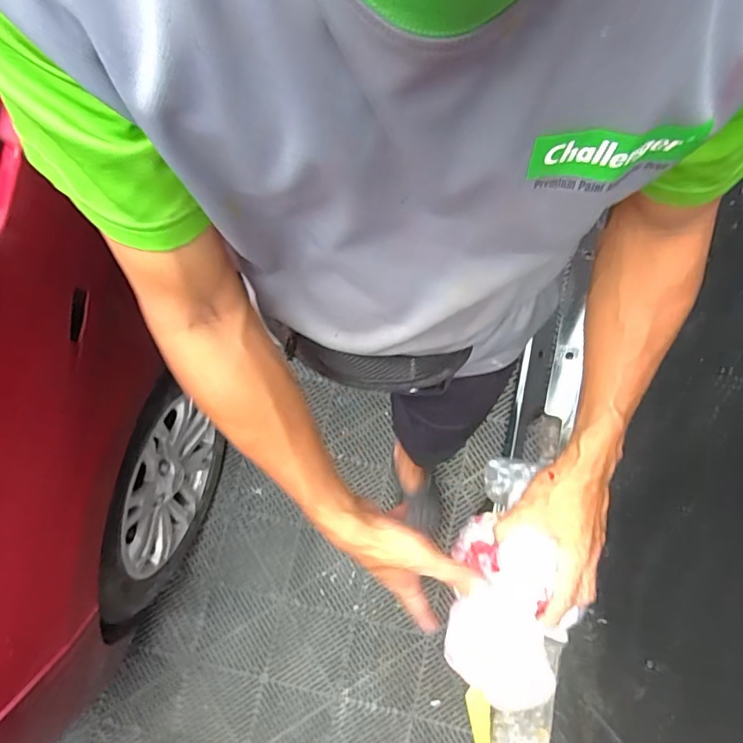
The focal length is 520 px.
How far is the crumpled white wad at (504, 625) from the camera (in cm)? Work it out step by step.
Opposite edges: (520, 527), (501, 711)
Real size ≈ 18.3 cm
Size in the image = √((520 - 501)² + (711 - 527)²) = 185 px
Distance from the camera = focal length · real size / size in the image = 520 · 18.3 / 185 = 51.4 cm
